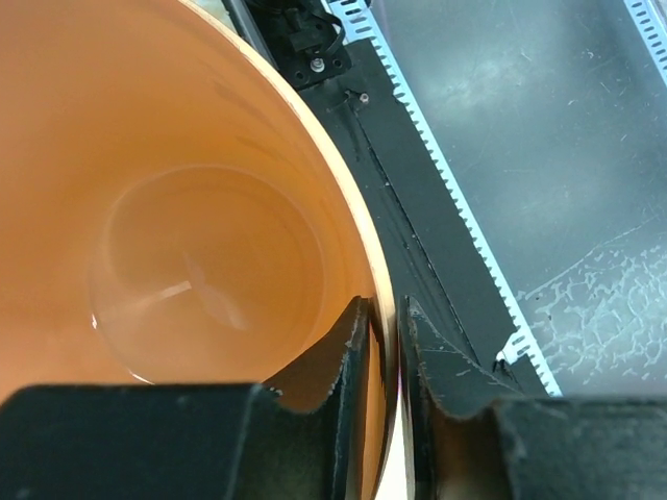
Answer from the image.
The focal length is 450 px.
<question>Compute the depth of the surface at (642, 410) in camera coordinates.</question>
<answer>Approximately 1.2 inches</answer>
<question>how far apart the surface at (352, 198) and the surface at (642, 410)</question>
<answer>Approximately 3.6 inches</answer>
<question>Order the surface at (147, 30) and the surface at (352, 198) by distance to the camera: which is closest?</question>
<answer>The surface at (352, 198)</answer>
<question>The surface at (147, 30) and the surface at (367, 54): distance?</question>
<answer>Approximately 13.2 inches</answer>
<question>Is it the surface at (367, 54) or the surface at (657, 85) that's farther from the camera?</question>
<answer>The surface at (657, 85)</answer>
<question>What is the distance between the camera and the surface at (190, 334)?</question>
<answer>Approximately 8.7 inches</answer>
